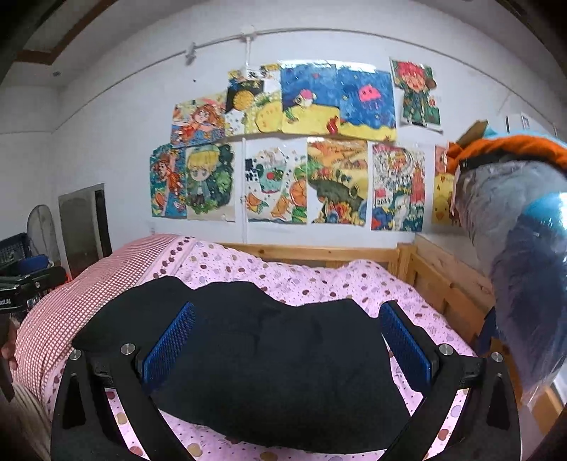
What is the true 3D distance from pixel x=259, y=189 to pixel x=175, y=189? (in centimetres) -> around 43.3 cm
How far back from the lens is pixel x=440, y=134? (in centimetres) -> around 73.0 cm
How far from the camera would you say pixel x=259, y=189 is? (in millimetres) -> around 915 mm
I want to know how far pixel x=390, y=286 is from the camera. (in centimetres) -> around 54.4 cm
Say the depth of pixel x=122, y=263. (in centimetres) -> around 48.2 cm
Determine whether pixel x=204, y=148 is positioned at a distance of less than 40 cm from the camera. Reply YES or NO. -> NO
